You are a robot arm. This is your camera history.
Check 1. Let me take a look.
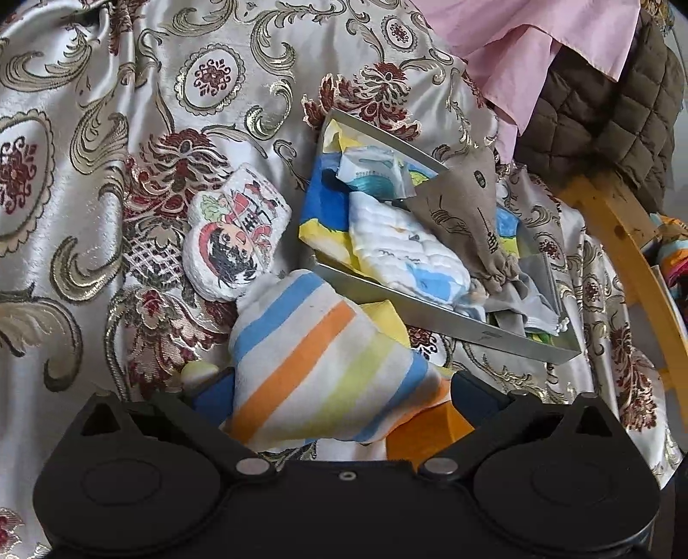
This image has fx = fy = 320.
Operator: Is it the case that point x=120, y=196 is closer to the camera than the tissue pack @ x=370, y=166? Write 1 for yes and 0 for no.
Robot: 1
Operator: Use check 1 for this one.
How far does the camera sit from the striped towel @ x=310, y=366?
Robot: 13.5 centimetres
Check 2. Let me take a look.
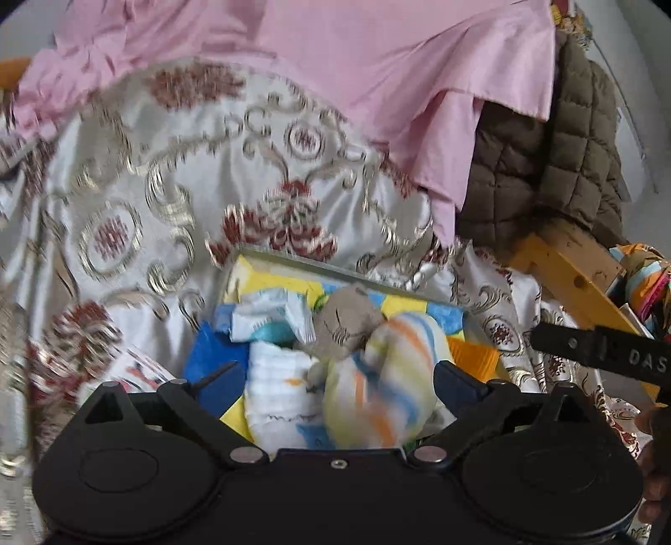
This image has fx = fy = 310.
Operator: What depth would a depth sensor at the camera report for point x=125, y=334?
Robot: 21.1 centimetres
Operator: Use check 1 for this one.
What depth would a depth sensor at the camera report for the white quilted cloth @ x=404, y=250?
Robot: 25.4 centimetres
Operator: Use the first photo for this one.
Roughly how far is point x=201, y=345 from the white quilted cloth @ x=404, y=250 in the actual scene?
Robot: 17.0 centimetres
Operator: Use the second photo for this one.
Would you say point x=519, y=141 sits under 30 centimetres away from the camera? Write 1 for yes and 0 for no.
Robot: 0
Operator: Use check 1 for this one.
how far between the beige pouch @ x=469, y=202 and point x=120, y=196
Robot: 24.7 centimetres
